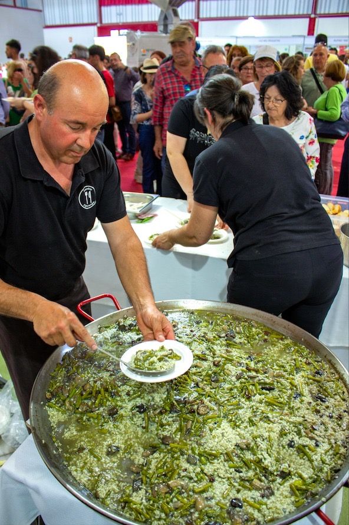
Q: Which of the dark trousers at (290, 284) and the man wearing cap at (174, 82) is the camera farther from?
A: The man wearing cap
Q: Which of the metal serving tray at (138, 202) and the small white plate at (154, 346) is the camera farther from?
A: The metal serving tray
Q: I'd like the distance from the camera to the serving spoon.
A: 1.47 m
